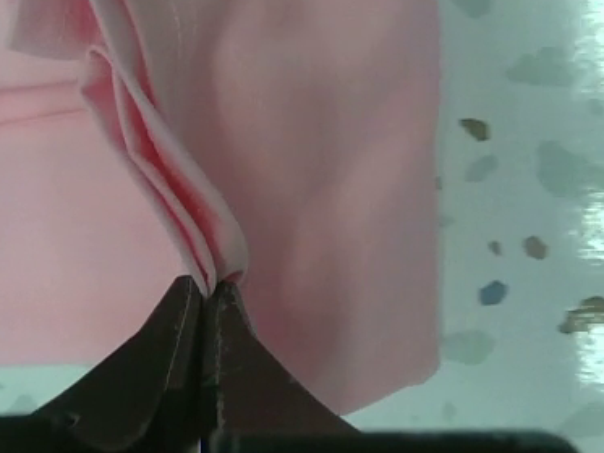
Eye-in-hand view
Estimate the camera's range to pixel <146, 59>.
1) 150mm
2) 268mm
Answer:
1) 150mm
How far is pixel <551, 185> to pixel <149, 335>?
1) 154mm
2) 98mm
Answer:
1) 154mm
Let me know the depth of pixel <122, 8>.
1) 73mm
2) 147mm
3) 18mm
4) 36mm
Answer:
2) 147mm
